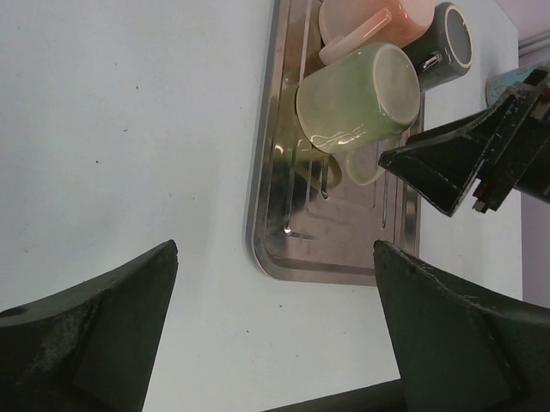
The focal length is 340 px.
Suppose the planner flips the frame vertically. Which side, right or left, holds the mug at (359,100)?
right
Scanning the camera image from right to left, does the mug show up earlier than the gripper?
yes
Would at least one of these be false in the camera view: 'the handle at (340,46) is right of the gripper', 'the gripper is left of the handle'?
no
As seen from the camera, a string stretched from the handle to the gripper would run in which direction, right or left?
left
